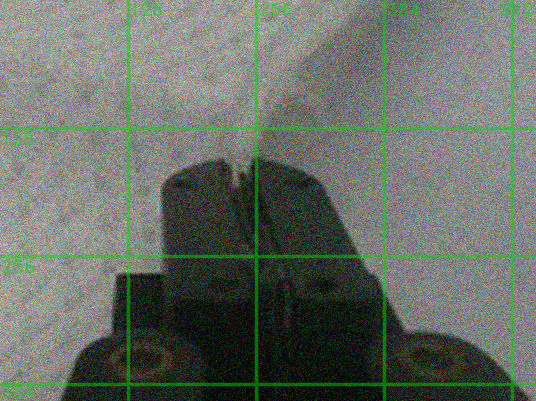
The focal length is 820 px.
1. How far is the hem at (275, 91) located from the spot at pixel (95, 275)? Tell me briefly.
39 mm
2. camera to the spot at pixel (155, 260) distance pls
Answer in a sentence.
It's roughly 121 mm from the lens.
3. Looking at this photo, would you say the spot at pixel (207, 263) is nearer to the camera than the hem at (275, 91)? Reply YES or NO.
YES.
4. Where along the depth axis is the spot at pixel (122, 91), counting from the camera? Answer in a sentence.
I'd estimate 127 mm.
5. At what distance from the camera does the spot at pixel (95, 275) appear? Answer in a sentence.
It's about 123 mm away.
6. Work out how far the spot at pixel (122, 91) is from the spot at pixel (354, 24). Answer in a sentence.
It's about 38 mm.
